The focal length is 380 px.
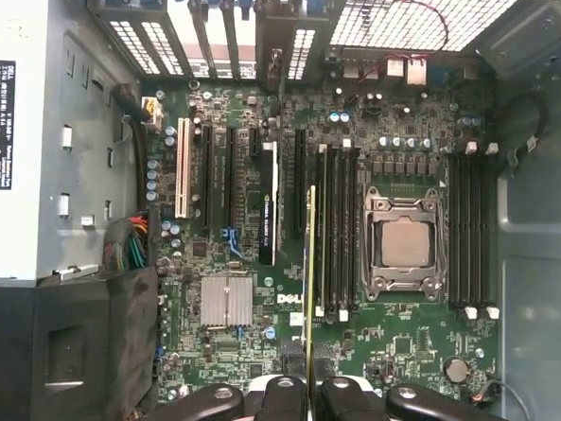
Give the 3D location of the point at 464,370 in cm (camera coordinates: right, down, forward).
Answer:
(16.8, 14.5, 33.5)

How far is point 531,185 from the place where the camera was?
1.024 ft

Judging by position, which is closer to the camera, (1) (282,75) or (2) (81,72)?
(2) (81,72)

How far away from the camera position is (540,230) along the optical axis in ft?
0.979

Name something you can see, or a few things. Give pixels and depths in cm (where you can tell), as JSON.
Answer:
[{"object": "ram", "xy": [309, 265]}, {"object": "CPU socket", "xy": [403, 242], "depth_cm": 33.5}, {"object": "black card", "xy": [268, 204], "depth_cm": 26.7}]

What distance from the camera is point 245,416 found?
0.101 metres

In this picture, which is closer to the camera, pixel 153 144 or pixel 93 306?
pixel 93 306

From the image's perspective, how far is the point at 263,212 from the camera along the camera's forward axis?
267 millimetres

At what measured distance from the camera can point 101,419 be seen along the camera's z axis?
0.211 meters

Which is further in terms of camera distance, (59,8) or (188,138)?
(188,138)

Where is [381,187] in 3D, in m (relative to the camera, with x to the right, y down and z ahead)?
(0.093, -0.021, 0.344)

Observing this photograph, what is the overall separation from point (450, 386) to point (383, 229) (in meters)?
0.157

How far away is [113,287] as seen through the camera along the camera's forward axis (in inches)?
8.77

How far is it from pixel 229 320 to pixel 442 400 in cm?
24.1

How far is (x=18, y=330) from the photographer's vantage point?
0.179 metres

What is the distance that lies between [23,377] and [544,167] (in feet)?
1.228

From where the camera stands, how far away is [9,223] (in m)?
0.183

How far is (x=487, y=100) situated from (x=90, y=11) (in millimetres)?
339
